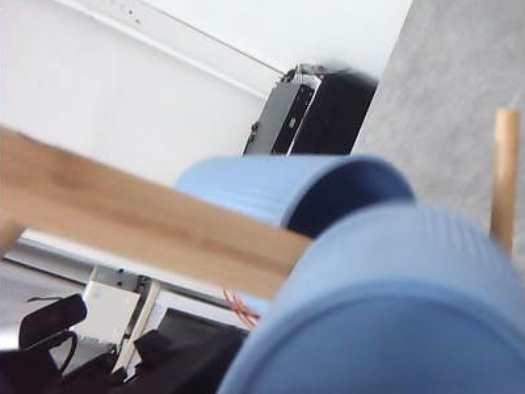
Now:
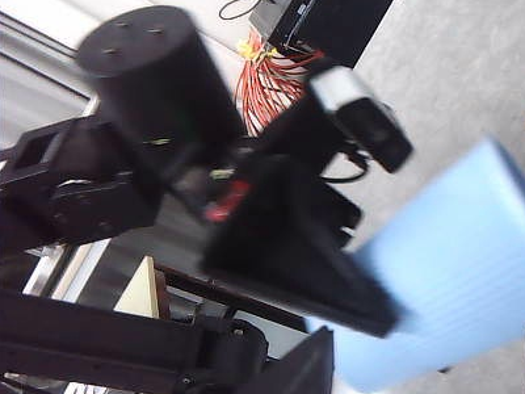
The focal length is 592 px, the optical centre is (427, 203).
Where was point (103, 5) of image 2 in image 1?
hidden
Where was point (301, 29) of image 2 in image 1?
hidden
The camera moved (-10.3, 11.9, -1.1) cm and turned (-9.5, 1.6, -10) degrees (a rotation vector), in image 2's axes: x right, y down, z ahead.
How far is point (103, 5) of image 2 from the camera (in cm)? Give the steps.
In image 1: hidden, so can't triangulate
Depth ≈ 209.9 cm
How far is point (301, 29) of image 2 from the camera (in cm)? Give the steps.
In image 1: hidden, so can't triangulate
Depth ≈ 167.0 cm
